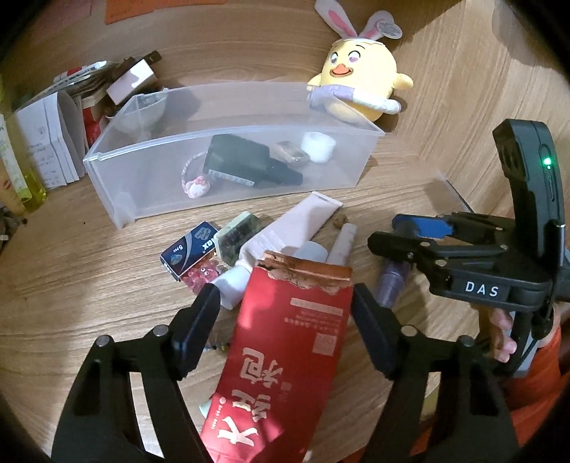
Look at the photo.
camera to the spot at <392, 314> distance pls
8.0 centimeters

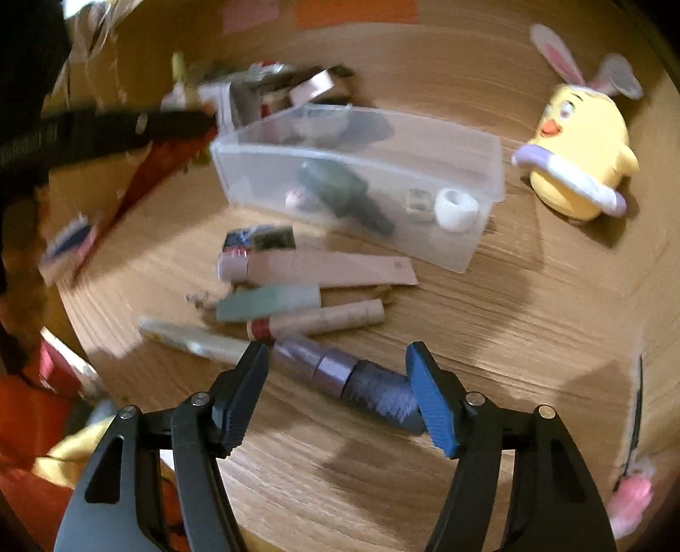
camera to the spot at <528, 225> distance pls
22.3 centimeters

